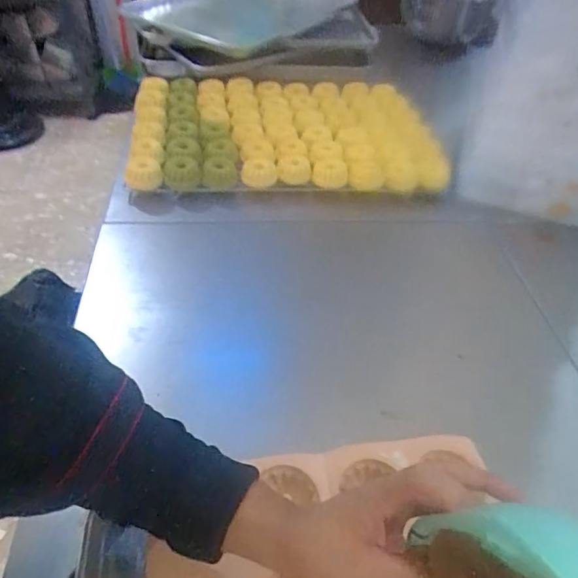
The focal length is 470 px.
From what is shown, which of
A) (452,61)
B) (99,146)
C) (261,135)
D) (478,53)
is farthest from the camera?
(99,146)

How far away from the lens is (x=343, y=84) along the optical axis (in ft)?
3.753

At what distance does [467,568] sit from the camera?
330 mm

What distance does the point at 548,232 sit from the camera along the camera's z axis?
0.772 meters

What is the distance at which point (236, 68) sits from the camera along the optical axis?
91.3 centimetres

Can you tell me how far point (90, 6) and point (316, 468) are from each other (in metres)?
2.104

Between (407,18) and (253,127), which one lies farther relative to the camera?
(407,18)

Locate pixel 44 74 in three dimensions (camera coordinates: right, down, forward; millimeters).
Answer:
(-985, -864, 1882)

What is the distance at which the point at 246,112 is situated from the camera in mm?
883

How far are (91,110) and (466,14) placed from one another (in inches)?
54.22

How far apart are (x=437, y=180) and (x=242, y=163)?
1.102 ft

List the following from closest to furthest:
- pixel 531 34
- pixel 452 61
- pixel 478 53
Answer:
pixel 531 34 < pixel 478 53 < pixel 452 61

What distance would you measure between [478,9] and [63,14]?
1447 millimetres

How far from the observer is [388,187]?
33.01 inches

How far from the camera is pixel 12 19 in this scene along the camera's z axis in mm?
1790

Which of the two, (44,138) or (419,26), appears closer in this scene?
(419,26)

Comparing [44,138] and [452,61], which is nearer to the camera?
[452,61]

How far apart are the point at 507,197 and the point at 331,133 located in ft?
1.156

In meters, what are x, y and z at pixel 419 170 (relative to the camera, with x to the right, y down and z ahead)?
(0.225, -0.203, 0.806)

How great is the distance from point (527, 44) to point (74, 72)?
1750 millimetres

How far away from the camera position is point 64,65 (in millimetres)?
1829

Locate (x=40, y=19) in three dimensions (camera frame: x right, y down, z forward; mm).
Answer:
(-933, -1012, 1759)

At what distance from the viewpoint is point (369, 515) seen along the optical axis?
0.298m
